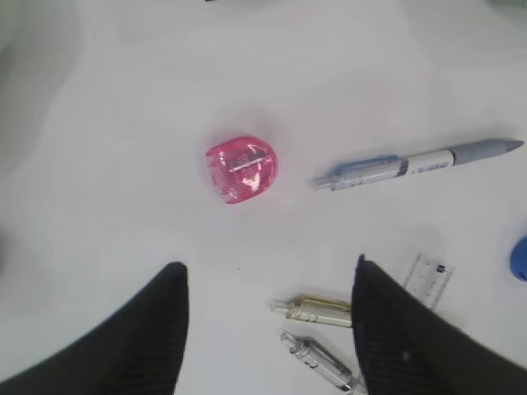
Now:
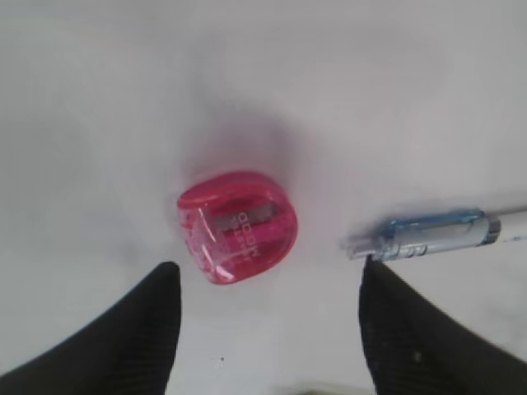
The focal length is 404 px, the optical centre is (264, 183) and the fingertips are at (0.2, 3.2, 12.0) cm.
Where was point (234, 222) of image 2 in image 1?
[239, 160]
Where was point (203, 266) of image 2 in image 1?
[220, 191]
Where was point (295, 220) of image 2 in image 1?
[276, 160]
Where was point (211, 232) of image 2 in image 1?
[224, 169]
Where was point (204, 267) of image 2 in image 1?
[221, 192]
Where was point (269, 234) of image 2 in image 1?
[261, 168]
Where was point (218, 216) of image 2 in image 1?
[229, 158]
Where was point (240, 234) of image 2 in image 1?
[243, 168]
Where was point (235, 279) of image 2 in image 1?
[241, 199]
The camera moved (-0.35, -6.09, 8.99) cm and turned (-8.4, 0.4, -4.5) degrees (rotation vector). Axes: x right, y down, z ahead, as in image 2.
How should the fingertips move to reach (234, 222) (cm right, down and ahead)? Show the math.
Match in image 1: (239, 160)
Lens distortion: small
Without the rotation = (239, 160) rotated by (8.4, -0.4, 4.5) degrees = (240, 98)
Shift in y = 98 - 222 = -124 px
Pixels from centre = 98 - 183 = -85 px
Depth = (focal length × move down - pixels from centre × move ahead) / shift = (404 × (-6.09) - (-85) × 8.99) / (-124) = (-2460.36 - (-764.15)) / (-124) = -1696.21 / (-124) = 13.7 cm
Right of the camera = (x - centre x) × depth / focal length = (234 - 264) × 13.7 / 404 = -1.0 cm
Down from the camera = (y - centre y) × depth / focal length = (222 - 183) × 13.7 / 404 = 1.3 cm
From the fingertips = (right, down, depth) - fingertips = (-1.0, 1.3, 13.7) - (0.2, 3.2, 12.0) = (-1.2, -1.9, 1.7) cm
Between the fingers? no
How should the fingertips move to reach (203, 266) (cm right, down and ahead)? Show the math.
Match in image 1: (220, 191)
Lens distortion: small
Without the rotation = (220, 191) rotated by (8.4, -0.4, 4.5) degrees = (219, 128)
Shift in y = 128 - 266 = -138 px
Pixels from centre = 128 - 183 = -55 px
Depth = (focal length × move down - pixels from centre × move ahead) / shift = (404 × (-6.09) - (-55) × 8.99) / (-138) = (-2460.36 - (-494.45)) / (-138) = -1965.91 / (-138) = 14.2 cm
Right of the camera = (x - centre x) × depth / focal length = (203 - 264) × 14.2 / 404 = -2.1 cm
Down from the camera = (y - centre y) × depth / focal length = (266 - 183) × 14.2 / 404 = 2.9 cm
From the fingertips = (right, down, depth) - fingertips = (-2.1, 2.9, 14.2) - (0.2, 3.2, 12.0) = (-2.3, -0.3, 2.2) cm
Between the fingers? no
